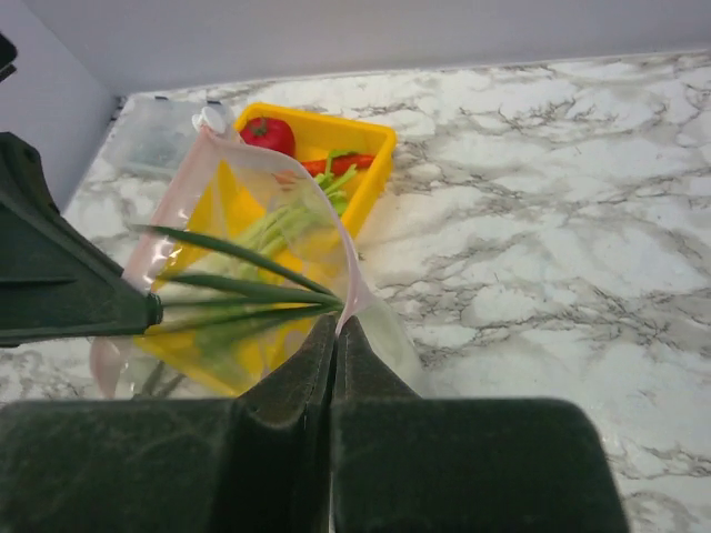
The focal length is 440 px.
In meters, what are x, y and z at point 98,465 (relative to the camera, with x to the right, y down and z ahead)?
(-0.019, 0.014, 0.031)

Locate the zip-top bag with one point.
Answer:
(239,229)

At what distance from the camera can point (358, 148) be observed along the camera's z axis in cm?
59.2

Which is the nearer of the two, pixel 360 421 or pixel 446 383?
pixel 360 421

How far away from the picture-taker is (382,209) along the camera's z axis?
0.573 meters

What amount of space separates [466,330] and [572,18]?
0.437 meters

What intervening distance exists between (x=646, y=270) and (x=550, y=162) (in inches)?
6.74

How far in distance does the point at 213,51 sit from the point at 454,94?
1.364 feet

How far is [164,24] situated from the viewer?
2.308 ft

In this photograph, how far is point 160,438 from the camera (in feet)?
0.106

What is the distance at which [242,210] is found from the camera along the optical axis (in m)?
0.611

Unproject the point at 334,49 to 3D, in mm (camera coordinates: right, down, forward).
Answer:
(-37, -346, 684)

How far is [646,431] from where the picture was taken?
0.391m

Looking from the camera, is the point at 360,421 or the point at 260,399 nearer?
the point at 360,421

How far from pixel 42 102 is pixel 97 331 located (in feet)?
2.587

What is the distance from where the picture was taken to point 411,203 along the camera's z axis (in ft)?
1.857

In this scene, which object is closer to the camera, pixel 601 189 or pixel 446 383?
pixel 446 383

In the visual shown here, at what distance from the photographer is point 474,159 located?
571mm
